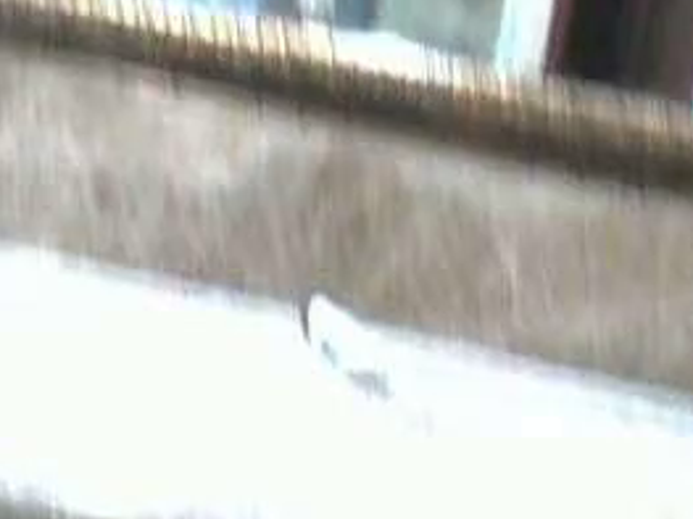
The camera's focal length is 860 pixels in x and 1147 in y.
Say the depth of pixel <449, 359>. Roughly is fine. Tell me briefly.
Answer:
About 543 mm.
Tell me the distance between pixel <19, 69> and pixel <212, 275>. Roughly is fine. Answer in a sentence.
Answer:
It comes to 168 mm.
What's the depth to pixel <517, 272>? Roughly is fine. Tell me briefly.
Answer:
About 566 mm.
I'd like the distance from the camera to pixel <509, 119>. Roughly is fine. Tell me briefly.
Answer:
Looks like 579 mm.
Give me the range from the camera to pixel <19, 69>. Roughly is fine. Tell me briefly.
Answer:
Maybe 582 mm.
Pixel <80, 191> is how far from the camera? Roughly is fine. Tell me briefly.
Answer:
580 mm from the camera.
